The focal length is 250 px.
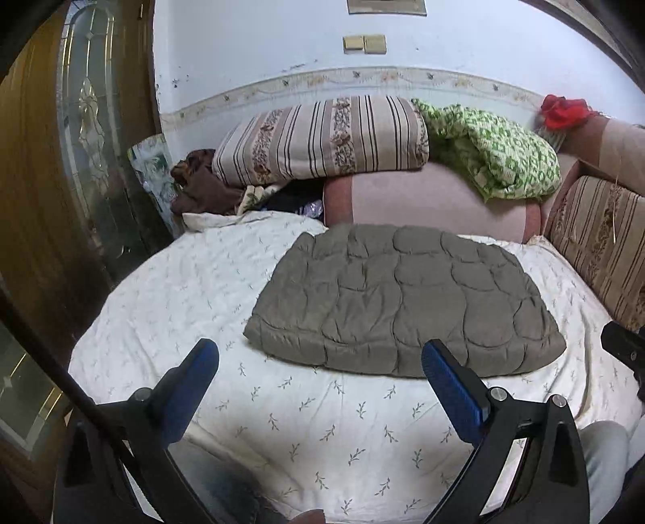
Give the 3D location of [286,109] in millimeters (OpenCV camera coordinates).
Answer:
(-140, -647, 843)

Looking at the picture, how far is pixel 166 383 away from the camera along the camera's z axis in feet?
0.231

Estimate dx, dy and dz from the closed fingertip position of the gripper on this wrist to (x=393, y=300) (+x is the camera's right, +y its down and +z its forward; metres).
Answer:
(0.101, 0.008, 0.208)

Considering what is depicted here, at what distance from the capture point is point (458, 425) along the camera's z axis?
68 mm

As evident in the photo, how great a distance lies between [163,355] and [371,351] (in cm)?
37.4

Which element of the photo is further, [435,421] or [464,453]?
[435,421]

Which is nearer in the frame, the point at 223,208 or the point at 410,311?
the point at 410,311

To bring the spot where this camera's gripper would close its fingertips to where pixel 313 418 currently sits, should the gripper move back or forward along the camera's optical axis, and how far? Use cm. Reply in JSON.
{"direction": "forward", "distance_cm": 16.2}

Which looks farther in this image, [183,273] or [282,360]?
[183,273]

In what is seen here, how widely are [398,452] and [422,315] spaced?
187 mm

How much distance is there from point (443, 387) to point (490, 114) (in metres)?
0.921

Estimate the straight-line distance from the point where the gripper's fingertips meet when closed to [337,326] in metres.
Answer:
0.205

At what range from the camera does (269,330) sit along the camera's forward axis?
34.9 centimetres

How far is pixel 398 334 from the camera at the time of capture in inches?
11.93

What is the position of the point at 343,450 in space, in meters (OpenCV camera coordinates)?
(0.027, 0.226, 0.250)

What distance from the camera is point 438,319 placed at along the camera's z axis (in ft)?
0.995

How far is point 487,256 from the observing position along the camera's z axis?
1.395ft

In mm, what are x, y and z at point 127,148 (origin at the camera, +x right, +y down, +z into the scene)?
(-889, -559, 773)

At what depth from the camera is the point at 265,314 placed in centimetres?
36.5

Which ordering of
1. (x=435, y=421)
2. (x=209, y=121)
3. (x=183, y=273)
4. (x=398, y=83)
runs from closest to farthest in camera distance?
1. (x=435, y=421)
2. (x=183, y=273)
3. (x=398, y=83)
4. (x=209, y=121)

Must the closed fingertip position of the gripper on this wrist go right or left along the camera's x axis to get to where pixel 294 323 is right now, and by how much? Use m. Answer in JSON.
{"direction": "left", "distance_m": 0.039}

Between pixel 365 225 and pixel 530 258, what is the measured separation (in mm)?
558

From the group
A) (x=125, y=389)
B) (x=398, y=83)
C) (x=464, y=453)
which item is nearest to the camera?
(x=464, y=453)

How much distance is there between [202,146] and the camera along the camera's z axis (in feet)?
3.433

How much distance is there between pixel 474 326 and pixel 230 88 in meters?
1.256

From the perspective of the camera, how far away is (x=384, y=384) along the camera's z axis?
32.9 centimetres

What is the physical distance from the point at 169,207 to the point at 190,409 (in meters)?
1.189
